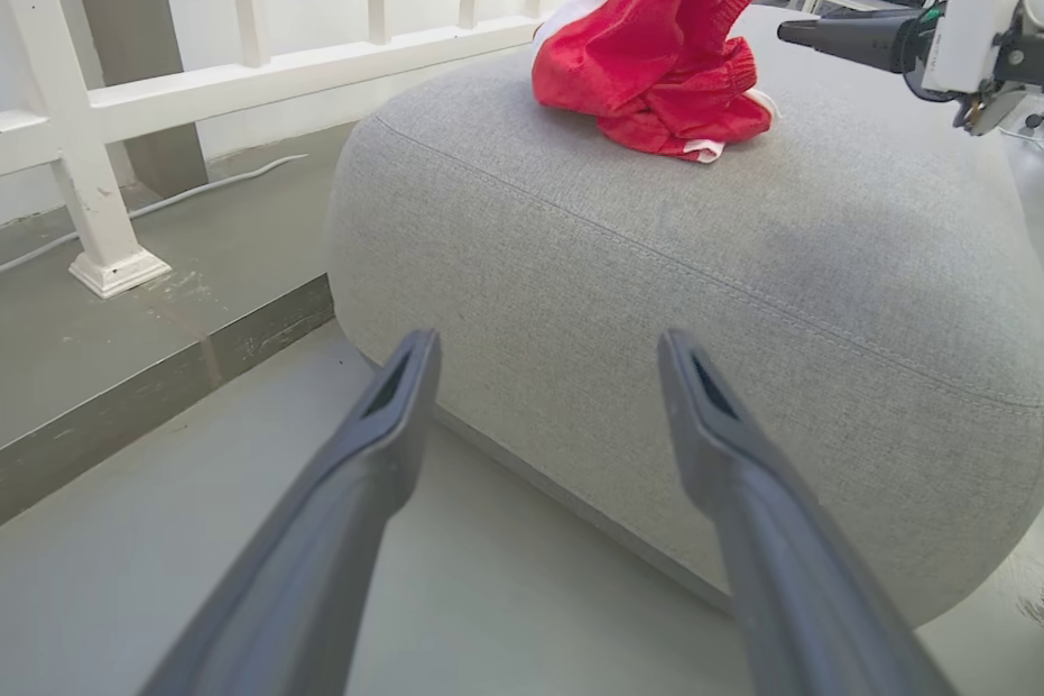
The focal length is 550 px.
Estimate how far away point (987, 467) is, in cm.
28.5
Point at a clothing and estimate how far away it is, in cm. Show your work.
Location: (638, 66)
Edge pixels: (535, 58), (744, 42)
Apparent size = sqrt((744 - 535)**2 + (58 - 42)**2) = 210 px
Actual size ~ 13.7 cm
Depth = focal length * actual size / apparent size = 550 * 13.7 / 210 = 35.9 cm
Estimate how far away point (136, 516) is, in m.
0.466
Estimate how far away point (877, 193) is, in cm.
37.3
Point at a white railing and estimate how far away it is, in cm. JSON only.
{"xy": [70, 119], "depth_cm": 47.2}
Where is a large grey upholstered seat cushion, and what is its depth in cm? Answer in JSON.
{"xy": [832, 252], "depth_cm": 32.6}
